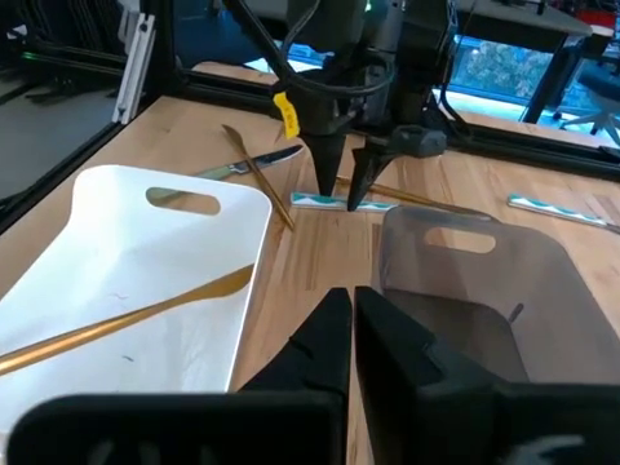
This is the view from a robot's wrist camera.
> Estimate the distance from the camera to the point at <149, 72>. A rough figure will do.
around 59 cm
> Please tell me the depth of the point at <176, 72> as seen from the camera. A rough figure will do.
around 60 cm
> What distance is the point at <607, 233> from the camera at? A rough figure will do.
around 50 cm
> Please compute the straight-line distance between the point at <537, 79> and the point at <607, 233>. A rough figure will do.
around 288 cm
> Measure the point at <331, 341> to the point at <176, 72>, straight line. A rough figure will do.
around 62 cm
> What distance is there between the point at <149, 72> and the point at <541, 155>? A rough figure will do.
around 58 cm
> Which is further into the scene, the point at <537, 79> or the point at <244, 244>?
the point at <537, 79>
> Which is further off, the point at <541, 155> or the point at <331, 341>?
the point at <541, 155>
